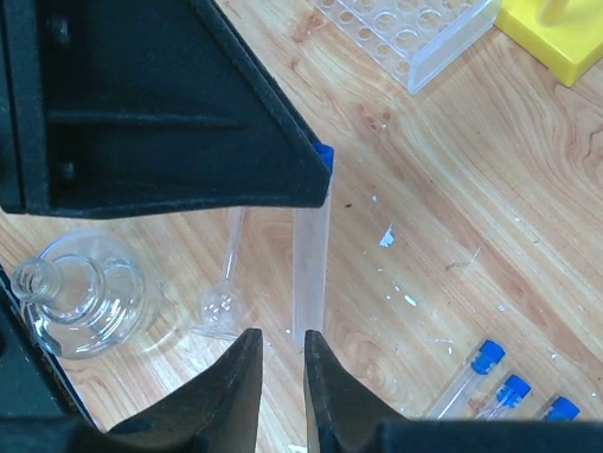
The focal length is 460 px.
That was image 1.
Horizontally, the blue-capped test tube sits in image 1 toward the right.
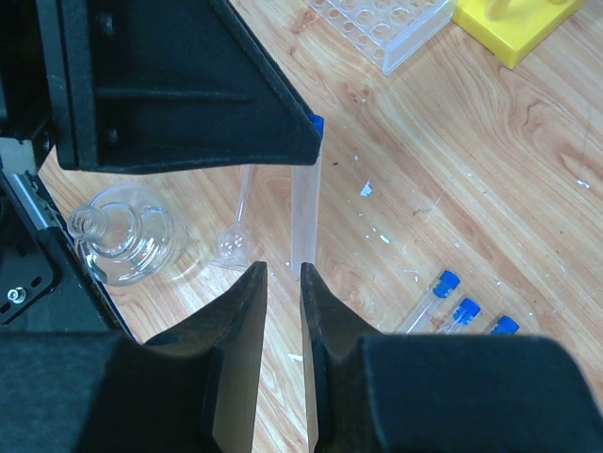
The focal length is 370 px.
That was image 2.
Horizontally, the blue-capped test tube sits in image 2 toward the right.
